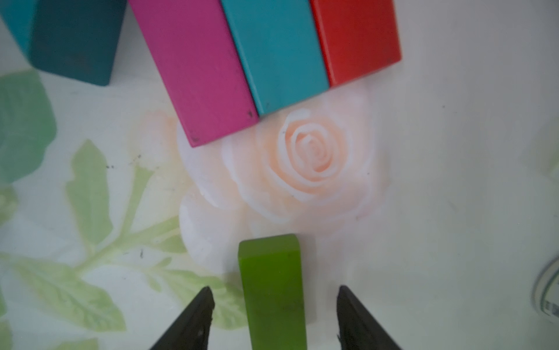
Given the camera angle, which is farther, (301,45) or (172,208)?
(172,208)

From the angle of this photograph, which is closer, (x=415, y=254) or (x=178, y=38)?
(x=178, y=38)

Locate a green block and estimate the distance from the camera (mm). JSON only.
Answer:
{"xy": [271, 273], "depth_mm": 96}

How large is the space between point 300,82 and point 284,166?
0.121ft

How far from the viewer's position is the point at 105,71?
0.266 ft

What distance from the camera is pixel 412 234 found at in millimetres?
115

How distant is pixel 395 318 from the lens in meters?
0.129

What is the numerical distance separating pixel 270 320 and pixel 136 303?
7.6 centimetres

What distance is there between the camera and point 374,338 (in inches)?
2.48

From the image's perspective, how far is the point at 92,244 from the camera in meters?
0.100

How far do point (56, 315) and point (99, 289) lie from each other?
2.9 centimetres

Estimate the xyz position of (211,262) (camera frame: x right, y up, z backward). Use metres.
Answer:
(-0.034, -0.041, -0.108)

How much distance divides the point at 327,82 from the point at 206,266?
104 mm

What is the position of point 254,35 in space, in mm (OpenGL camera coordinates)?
(-8, 52, -74)

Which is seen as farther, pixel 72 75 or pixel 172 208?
pixel 172 208

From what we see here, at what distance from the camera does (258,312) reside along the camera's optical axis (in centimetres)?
10.1

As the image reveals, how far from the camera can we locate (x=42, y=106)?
0.084 meters

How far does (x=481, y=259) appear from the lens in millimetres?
123
